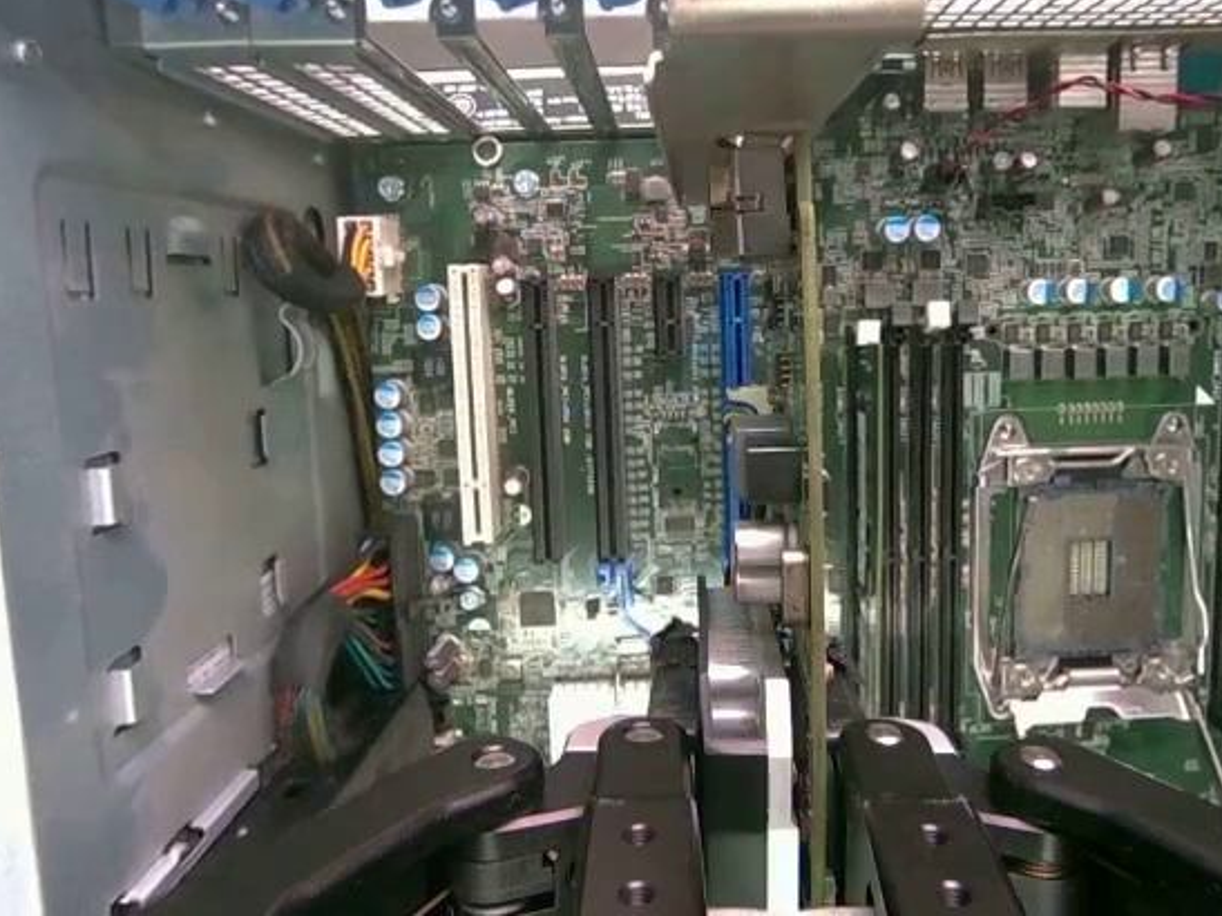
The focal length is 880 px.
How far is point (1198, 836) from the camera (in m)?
0.08
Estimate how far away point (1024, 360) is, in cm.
27.6
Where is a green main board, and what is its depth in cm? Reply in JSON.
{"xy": [1102, 211], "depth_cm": 27.6}
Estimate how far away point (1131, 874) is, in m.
0.09
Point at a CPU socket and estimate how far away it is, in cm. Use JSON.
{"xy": [1089, 604], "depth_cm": 29.0}
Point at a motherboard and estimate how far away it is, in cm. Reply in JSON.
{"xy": [1089, 318], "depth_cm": 28.1}
